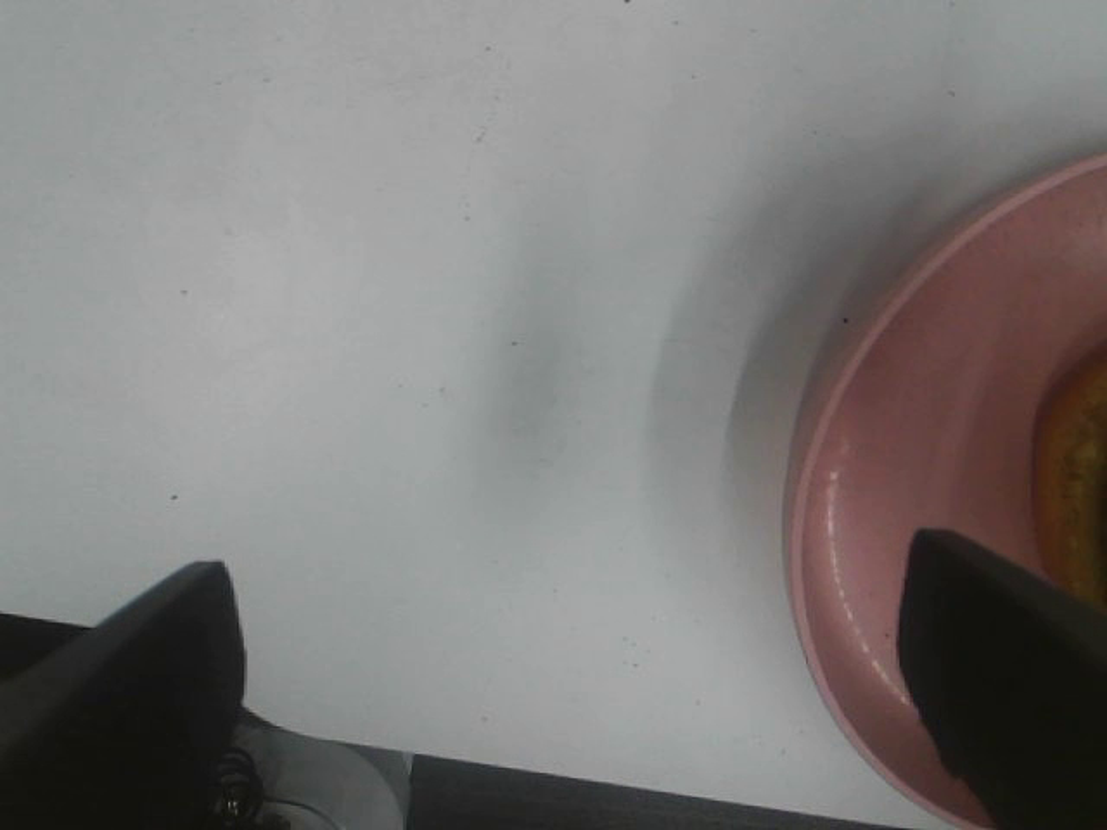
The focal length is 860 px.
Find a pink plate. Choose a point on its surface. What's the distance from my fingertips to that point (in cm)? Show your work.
Where the fingertips would meet: at (555, 606), depth ≈ 12.0 cm
Pink plate: at (865, 521), depth ≈ 25.8 cm
Ahead = object depth - fingertip depth = 25.8 - 12.0 = 13.8 cm
Right of the fingertips ≈ 9.2 cm
Down from the fingertips ≈ 1.0 cm
Distance = √(ahead² + right² + down²) = √(13.8² + 9.2² + 1.0²) = 16.6 cm
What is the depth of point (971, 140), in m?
0.246
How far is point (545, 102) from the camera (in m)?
0.235
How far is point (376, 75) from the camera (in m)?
0.230
